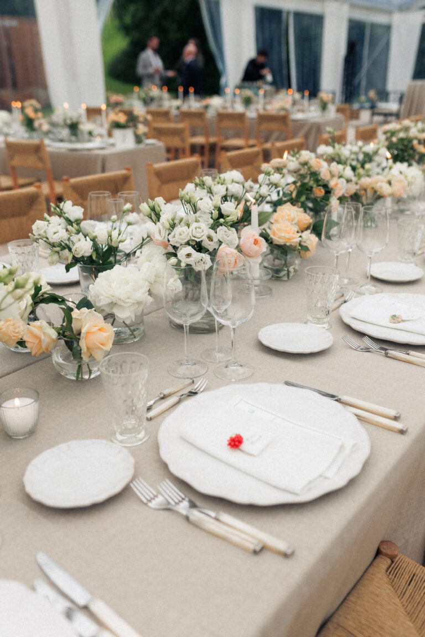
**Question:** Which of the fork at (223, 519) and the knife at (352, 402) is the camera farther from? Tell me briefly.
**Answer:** The knife is further.

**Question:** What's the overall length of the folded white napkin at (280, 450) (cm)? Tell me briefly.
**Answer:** Probably 22.2 cm.

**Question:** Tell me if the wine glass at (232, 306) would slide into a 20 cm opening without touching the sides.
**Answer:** yes

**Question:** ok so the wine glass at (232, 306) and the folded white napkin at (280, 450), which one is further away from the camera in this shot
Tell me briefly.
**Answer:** Farther: the wine glass

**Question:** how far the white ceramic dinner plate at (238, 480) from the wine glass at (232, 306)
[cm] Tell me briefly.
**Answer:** Around 32.8 cm.

